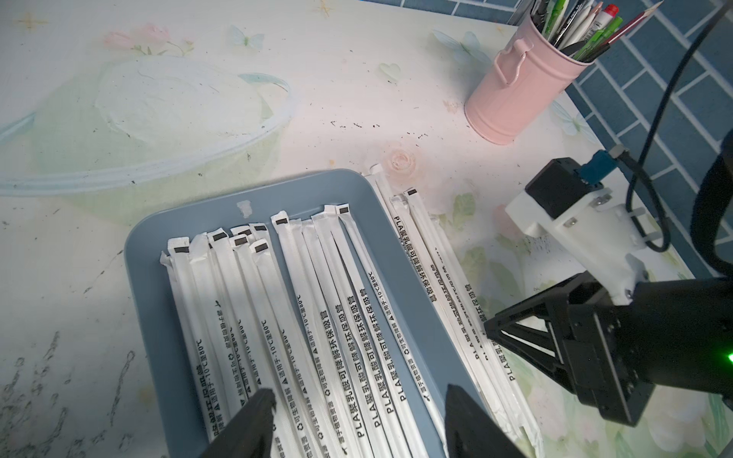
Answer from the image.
Operator: Looking at this photo, is the spot at pixel 504,97 farther from the camera than the spot at pixel 350,371?
Options: No | Yes
Robot: Yes
Operator: Looking at this photo, is the spot at pixel 169,224 farther from the camera than the spot at pixel 276,92?
Options: No | Yes
Robot: No
Operator: Looking at this photo, is the spot at pixel 449,157 farther from the camera than the storage box at 147,294?
Options: No | Yes
Robot: Yes
Operator: Looking at this photo, is the spot at pixel 400,198 farther from the camera than the spot at pixel 295,443?
Options: Yes | No
Robot: Yes
